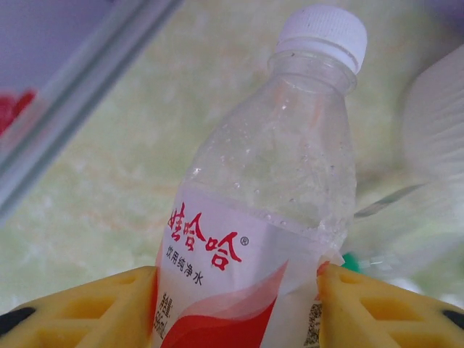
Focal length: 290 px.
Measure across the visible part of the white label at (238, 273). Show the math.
Physical size ≈ 4.6 cm
Endpoints: (157, 265), (314, 281)
Size in pixels = sqrt((314 - 157)^2 + (281 - 265)^2) = 158 px
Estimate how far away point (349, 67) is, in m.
0.100
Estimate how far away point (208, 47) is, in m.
0.288
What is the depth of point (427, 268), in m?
0.300
